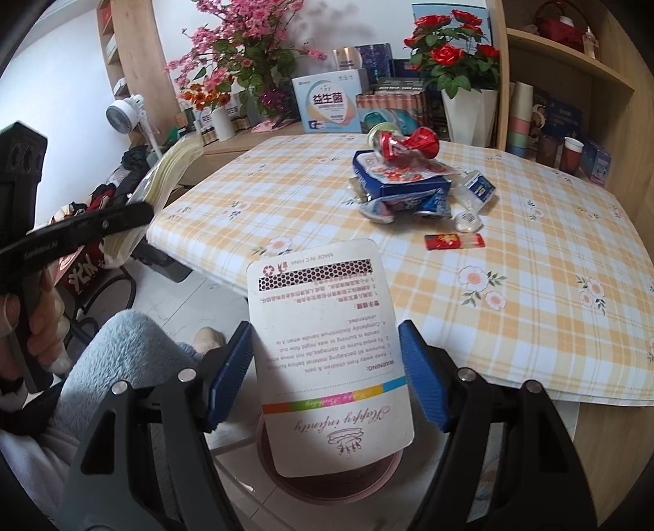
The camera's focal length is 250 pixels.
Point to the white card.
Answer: (327, 339)
